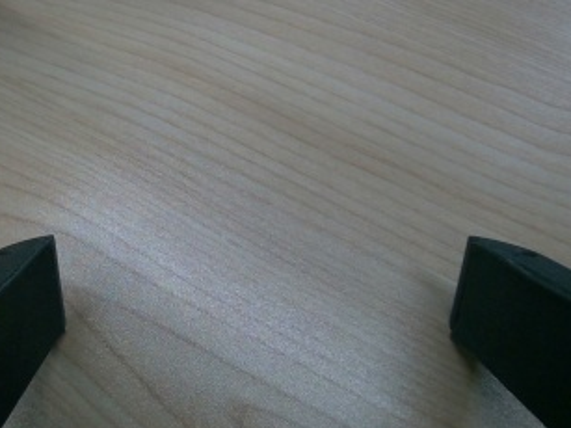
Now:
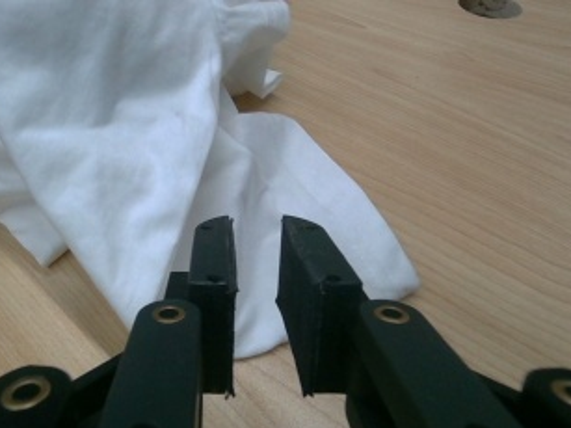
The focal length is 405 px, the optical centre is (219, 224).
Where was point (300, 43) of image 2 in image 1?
out of view
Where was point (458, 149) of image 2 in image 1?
out of view
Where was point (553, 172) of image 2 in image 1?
out of view
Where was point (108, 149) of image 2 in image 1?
out of view
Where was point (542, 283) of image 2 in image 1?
[539, 135]
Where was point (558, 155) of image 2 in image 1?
out of view
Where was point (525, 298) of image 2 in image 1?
[517, 158]
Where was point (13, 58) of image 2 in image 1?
out of view
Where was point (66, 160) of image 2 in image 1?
out of view
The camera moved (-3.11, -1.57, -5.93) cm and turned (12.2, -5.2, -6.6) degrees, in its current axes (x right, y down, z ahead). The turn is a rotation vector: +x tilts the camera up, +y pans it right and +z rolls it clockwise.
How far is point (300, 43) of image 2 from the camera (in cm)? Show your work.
Match in image 1: out of view, so can't triangulate
Depth: about 30.6 cm
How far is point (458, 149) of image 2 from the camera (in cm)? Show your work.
Match in image 1: out of view, so can't triangulate
Depth: about 22.7 cm
